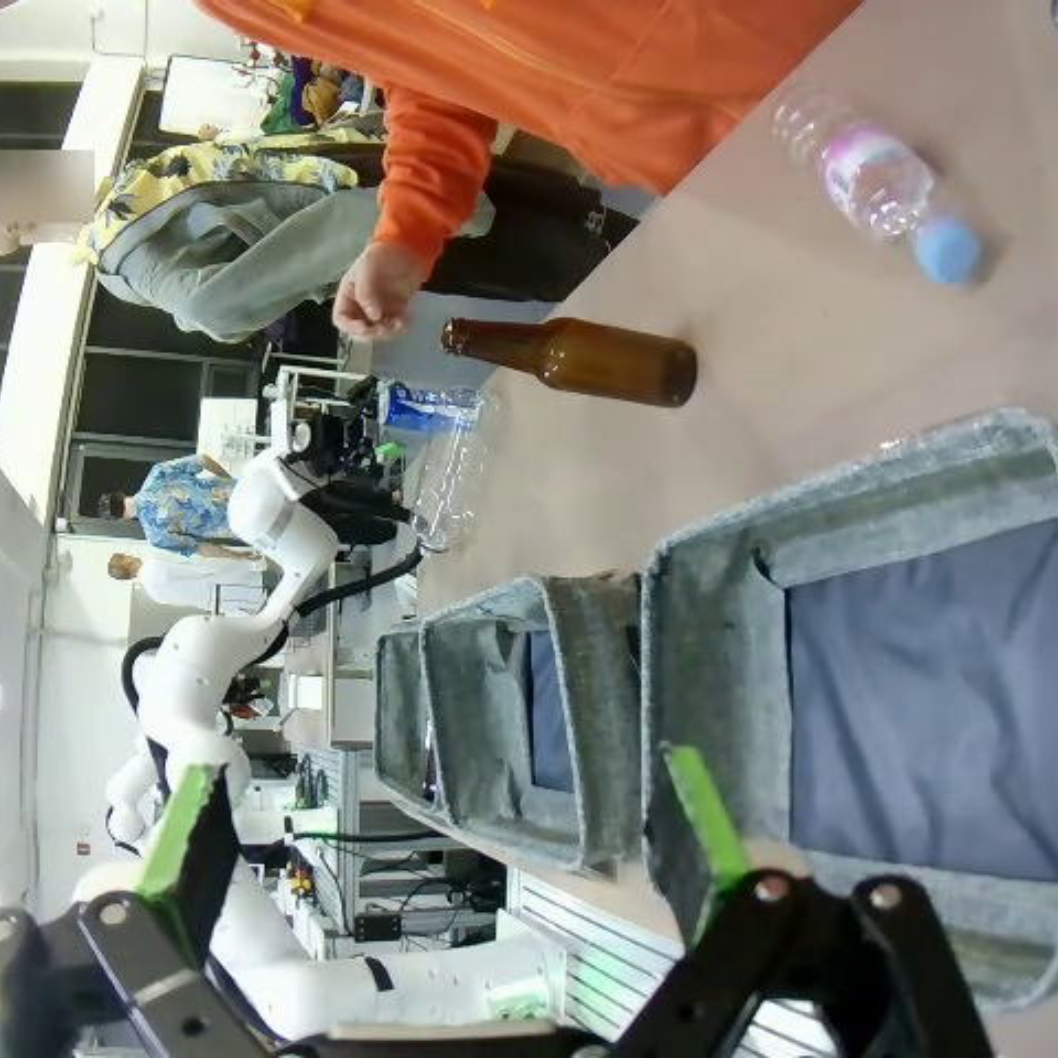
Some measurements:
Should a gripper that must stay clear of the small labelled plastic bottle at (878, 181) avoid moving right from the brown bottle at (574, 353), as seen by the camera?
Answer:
Yes.
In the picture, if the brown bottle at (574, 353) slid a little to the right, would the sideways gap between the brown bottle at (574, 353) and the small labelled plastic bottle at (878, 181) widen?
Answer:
No.
